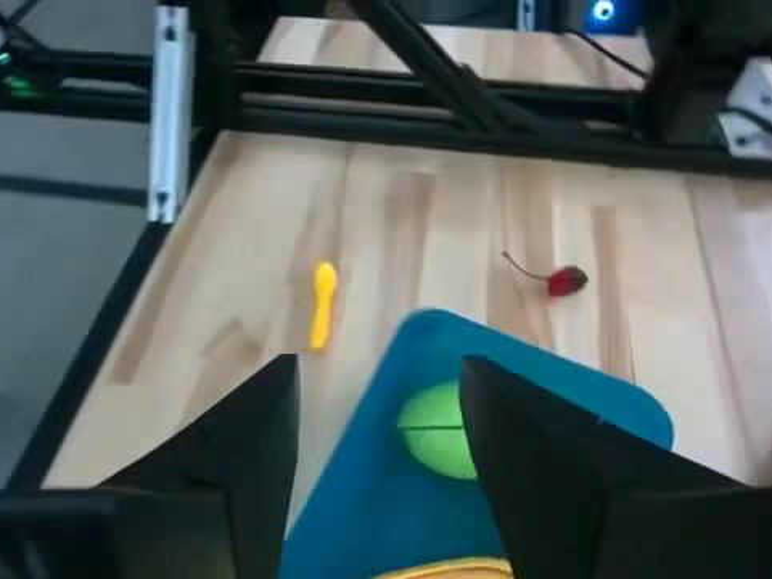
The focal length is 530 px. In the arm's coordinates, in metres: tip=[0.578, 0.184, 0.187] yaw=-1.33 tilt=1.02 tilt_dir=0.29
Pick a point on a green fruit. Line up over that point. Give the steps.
Green fruit: at (430, 423)
Going straight down, the gripper lands at: (395, 556)
Gap right in the picture ≈ 0.019 m
Gap up in the picture ≈ 0.049 m
Picture right, in the arm's axes = (cos(yaw), sin(yaw)) = (cos(-1.33), sin(-1.33)) = (0.238, -0.971)
Picture up, in the arm's axes = (-sin(yaw), cos(yaw)) = (0.971, 0.238)
Move = gap right · picture right + gap up · picture up = 0.019 · (0.238, -0.971) + 0.049 · (0.971, 0.238) = (0.052, -0.007) m
New position = tip + move = (0.578, 0.184) + (0.052, -0.007) = (0.630, 0.177) m
Length of the move = √(0.052² + (-0.007)²) = 0.052 m
Lined up before the move (within 0.02 m)? 0.052 ≥ 0.02, so no
